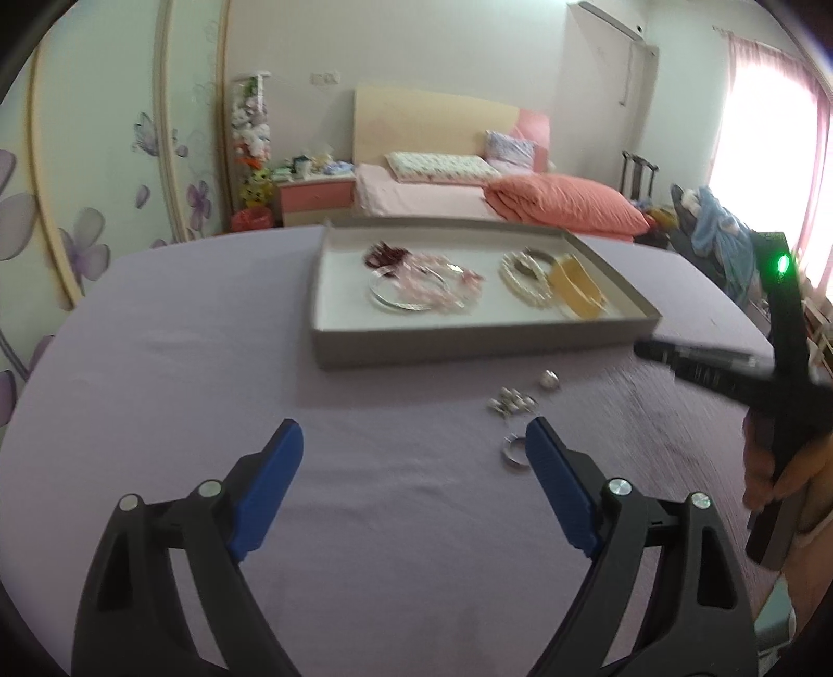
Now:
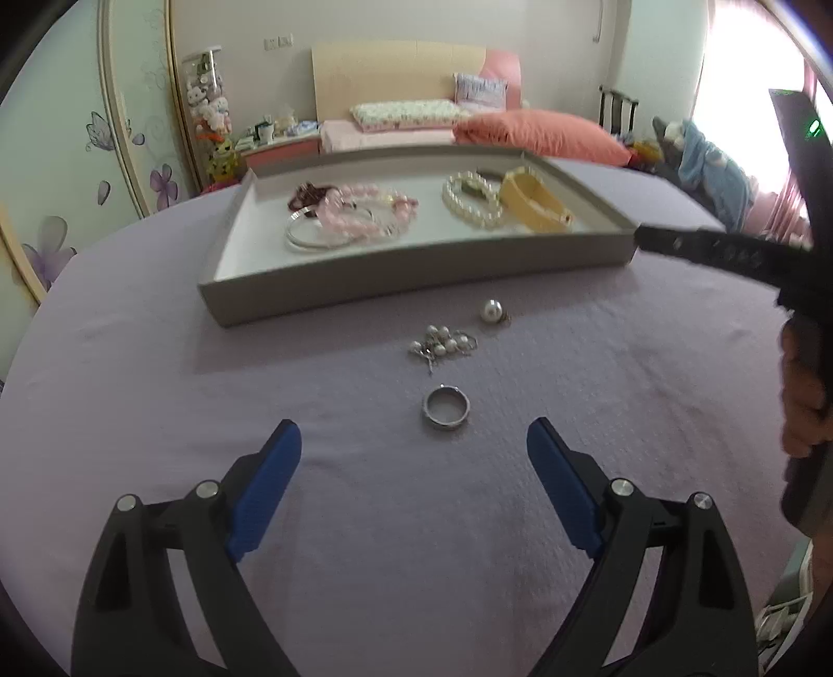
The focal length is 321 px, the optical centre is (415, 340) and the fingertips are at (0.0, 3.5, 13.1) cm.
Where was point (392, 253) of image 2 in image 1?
[474, 328]
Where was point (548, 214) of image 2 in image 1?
[589, 299]
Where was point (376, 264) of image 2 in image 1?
[460, 335]
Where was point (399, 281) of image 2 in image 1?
[480, 350]
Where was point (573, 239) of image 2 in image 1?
[609, 324]
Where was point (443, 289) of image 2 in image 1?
[509, 359]
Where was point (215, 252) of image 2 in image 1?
[317, 301]
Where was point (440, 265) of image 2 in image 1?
[512, 341]
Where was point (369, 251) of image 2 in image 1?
[458, 325]
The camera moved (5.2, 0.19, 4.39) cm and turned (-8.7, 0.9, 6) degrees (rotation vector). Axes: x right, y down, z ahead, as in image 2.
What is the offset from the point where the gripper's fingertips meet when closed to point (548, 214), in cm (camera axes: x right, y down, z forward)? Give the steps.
In image 1: (589, 299)
Lens distortion: too large to triangulate
Depth by eye: about 22.4 cm
Right of the camera: about 10.5 cm
Down from the camera: about -9.9 cm
Offset = (right, down, depth) - fingertips = (10.5, -9.9, 22.4) - (0.0, 3.5, 13.1) = (10.5, -13.4, 9.3) cm
Between the fingers? no
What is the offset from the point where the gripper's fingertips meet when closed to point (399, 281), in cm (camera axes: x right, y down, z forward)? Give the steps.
In image 1: (480, 350)
Lens distortion: small
Corrected for the turn = (480, 350) rotated by (8.7, -0.9, -6) degrees = (473, 295)
Shift in x = 473 - 399 = 74 px
Pixels from centre = 473 - 415 = 58 px
Depth = (focal length * move right - pixels from centre * move ahead) / shift = (321 * 5.2 - 58 * 4.39) / 74 = (1669.2 - 254.62) / 74 = 1414.58 / 74 = 19.1 cm
Right of the camera = (x - centre x) * depth / focal length = (399 - 415) * 19.1 / 321 = -1.0 cm
Down from the camera = (y - centre y) * depth / focal length = (281 - 340) * 19.1 / 321 = -3.5 cm
Offset = (right, down, depth) - fingertips = (-1.0, -3.5, 19.1) - (0.0, 3.5, 13.1) = (-1.0, -7.0, 6.0) cm
Between the fingers? no
